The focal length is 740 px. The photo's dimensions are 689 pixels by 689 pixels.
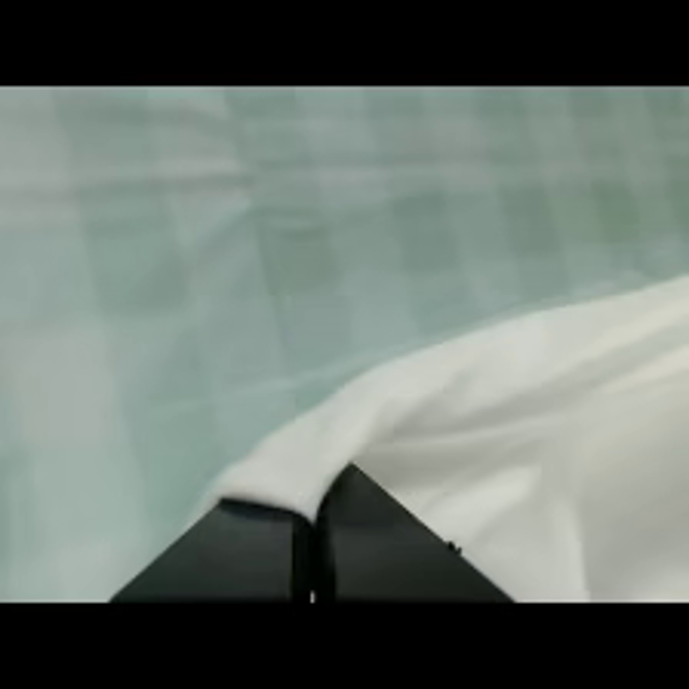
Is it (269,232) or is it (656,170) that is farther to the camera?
(656,170)

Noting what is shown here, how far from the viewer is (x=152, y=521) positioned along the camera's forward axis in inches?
11.36

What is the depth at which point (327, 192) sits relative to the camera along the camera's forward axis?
0.349 meters

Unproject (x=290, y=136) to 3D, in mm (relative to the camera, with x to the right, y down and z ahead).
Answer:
(-14, -102, 344)

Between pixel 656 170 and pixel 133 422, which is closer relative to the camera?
pixel 133 422

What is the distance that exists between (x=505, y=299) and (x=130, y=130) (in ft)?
0.686

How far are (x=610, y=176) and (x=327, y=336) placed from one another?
0.766 feet

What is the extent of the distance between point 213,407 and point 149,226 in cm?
7.9

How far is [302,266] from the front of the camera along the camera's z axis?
338 millimetres

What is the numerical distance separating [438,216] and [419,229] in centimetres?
1.5

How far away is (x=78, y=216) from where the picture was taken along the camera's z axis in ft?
0.953

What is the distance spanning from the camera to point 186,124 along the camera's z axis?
1.043 ft

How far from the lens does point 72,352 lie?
28.3 centimetres

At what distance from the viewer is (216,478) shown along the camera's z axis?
0.303m

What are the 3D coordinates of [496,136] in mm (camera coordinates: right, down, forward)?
(98, -123, 413)

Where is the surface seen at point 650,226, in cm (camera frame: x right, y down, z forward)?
(20.7, -8.2, 46.5)

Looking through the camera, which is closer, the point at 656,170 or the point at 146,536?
the point at 146,536

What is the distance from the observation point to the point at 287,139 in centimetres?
34.3

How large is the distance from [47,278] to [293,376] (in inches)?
4.33

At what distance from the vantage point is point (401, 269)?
365 millimetres

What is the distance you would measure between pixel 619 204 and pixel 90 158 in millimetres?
319
